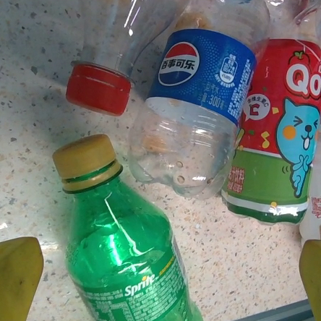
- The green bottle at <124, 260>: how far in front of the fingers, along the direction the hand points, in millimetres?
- 27 mm more.
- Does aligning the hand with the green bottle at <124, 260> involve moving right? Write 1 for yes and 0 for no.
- 0
